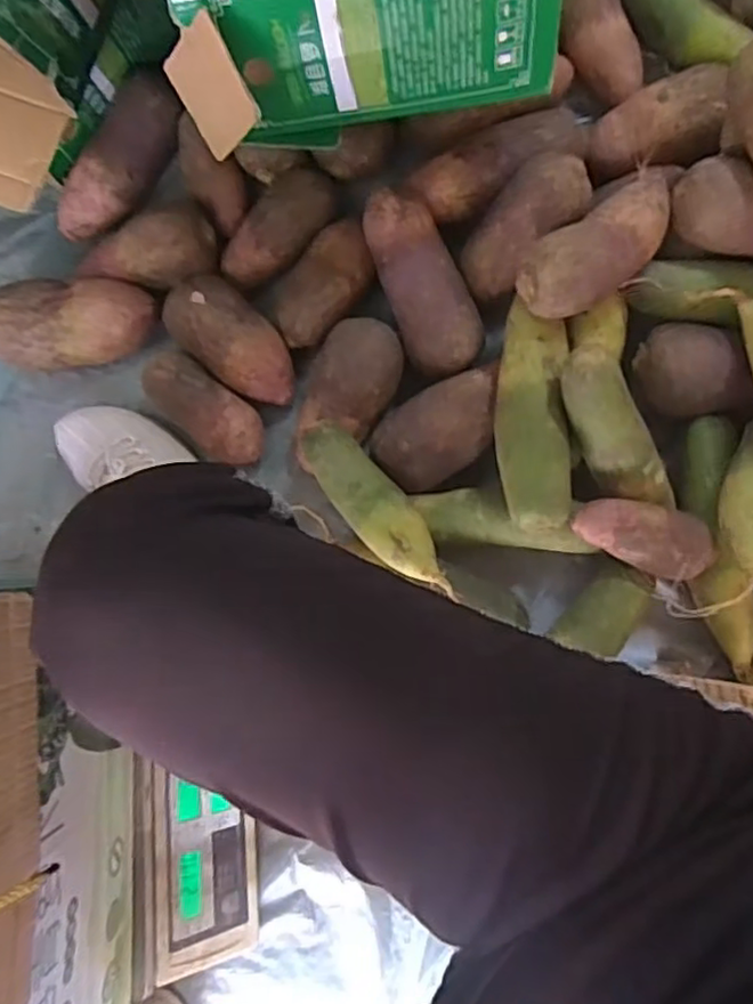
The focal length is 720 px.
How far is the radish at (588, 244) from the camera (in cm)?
58.4
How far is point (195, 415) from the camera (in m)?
0.664
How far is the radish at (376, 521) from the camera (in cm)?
62.4
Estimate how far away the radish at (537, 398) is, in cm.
61.9
